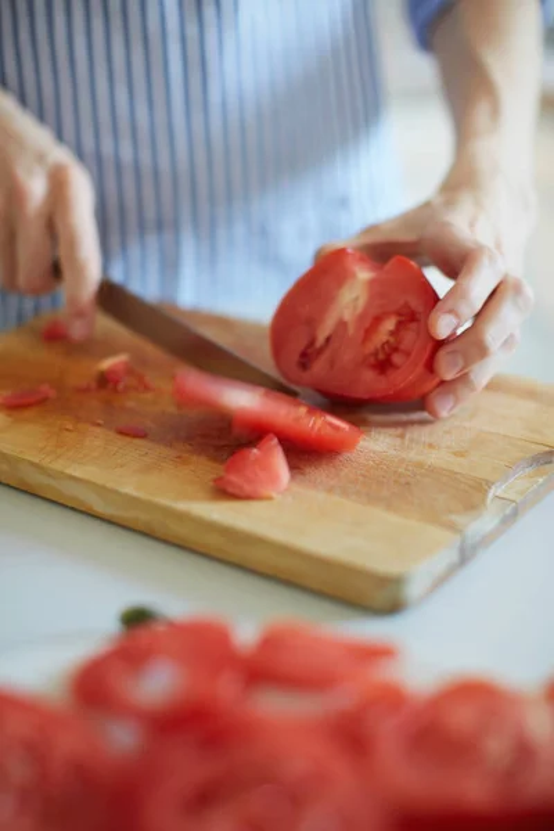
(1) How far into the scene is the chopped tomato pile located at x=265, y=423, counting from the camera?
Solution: roughly 75.3cm
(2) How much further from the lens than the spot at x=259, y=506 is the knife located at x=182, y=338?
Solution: roughly 14.4cm
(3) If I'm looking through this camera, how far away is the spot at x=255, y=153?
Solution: roughly 98.4cm
